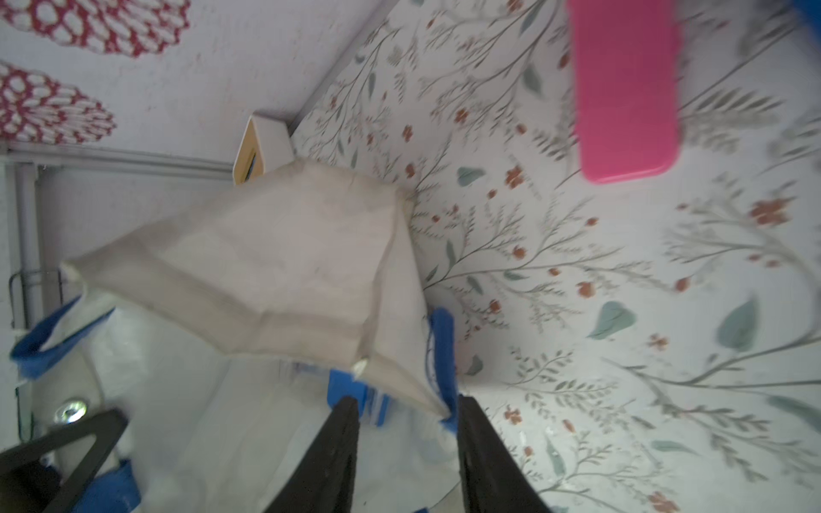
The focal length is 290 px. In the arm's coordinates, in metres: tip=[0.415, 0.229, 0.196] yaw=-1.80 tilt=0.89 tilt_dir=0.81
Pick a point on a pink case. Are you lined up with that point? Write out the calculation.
Pink case: pixel (625, 36)
Spot straight below the gripper: (581, 314)
Error right in the picture ≈ 0.024 m
Error up in the picture ≈ 0.170 m
Picture right, in the arm's axes = (cos(yaw), sin(yaw)) = (cos(-1.80), sin(-1.80)) = (-0.227, -0.974)
Picture up, in the arm's axes = (-sin(yaw), cos(yaw)) = (0.974, -0.227)
Move = error right × picture right + error up × picture up = 0.024 × (-0.227, -0.974) + 0.170 × (0.974, -0.227) = (0.160, -0.062) m
New position = tip + move = (0.415, 0.229) + (0.160, -0.062) = (0.575, 0.167) m
Distance to move = √(0.160² + (-0.062)²) = 0.172 m
Lined up (within 0.02 m)? 0.172 ≥ 0.02, so no
